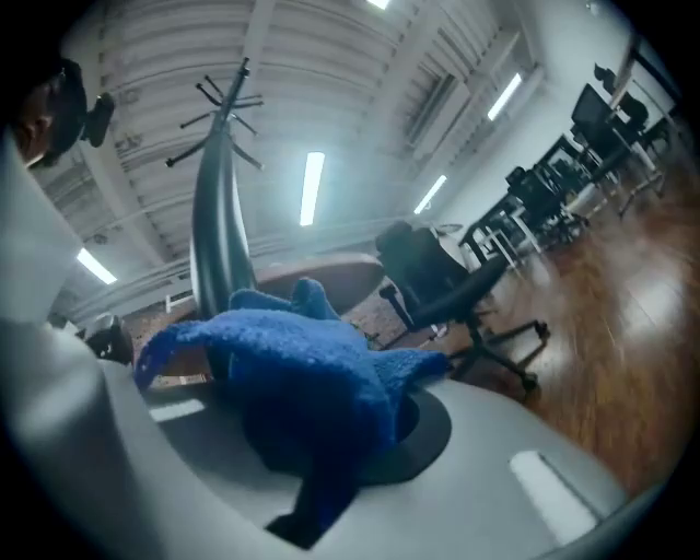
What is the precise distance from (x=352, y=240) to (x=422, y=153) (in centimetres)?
240.9

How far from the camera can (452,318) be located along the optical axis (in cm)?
65.2

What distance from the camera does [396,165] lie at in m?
3.075

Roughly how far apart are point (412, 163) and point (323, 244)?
253.0 cm

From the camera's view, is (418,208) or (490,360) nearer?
(490,360)

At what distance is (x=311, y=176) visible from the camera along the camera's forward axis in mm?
1833

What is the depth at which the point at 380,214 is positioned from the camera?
4452 mm

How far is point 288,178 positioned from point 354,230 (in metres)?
1.927

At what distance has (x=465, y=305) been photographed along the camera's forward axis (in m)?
0.597

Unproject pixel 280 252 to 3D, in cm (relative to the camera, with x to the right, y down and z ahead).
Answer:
(-145.7, -47.7, 312.5)

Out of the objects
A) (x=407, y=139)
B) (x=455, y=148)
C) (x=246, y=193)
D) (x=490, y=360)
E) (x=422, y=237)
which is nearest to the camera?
(x=490, y=360)

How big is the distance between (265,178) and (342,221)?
2067 mm

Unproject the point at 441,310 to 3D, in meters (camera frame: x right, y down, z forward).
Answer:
(0.368, 0.143, 0.636)

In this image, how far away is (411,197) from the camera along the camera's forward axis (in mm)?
4347

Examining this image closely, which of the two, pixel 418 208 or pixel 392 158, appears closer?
pixel 392 158

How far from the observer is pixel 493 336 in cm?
72.7

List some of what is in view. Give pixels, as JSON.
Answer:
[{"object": "fluffy blue cloth", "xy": [296, 377]}, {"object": "pole", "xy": [213, 246]}]

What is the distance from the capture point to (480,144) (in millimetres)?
2749
